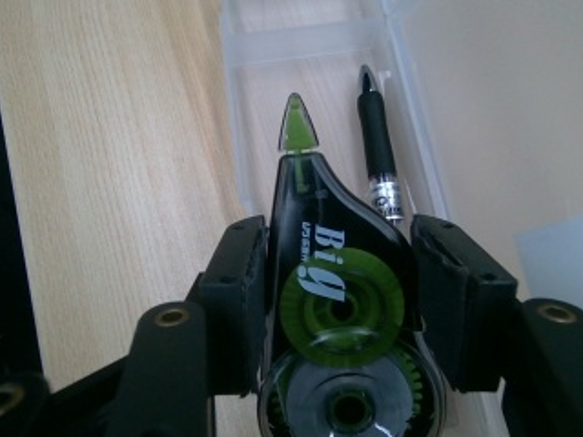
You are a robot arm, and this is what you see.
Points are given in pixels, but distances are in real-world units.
### The point at 148,172 from the point at 294,252, distance? A rough figure will do.
4 in.

### The point at 148,172 and the point at 6,199: which is further from the camera?
The point at 6,199.

### Next, the distance between the point at 6,199 and the point at 540,111. A rough figure will do.
12 in.

### Estimate the distance from the camera to the point at 540,111. A rough figure will do.
7 in.

### how far away is the point at 228,417 from the camera in this shot
A rough figure will do.
6 in.

### How far is it from the point at 543,24 over to the point at 228,417? A rough figure will do.
9 in.

